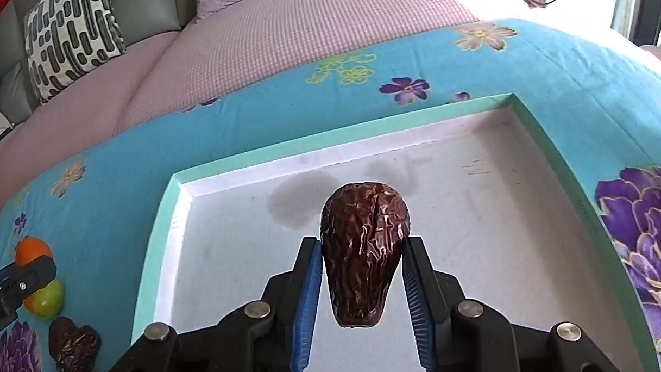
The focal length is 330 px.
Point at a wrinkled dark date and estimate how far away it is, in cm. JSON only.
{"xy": [364, 255], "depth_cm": 11.0}
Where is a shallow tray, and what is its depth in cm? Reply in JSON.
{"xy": [165, 239], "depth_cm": 22.6}
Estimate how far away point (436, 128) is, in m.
0.254
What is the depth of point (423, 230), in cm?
21.1
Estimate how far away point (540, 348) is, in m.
0.063
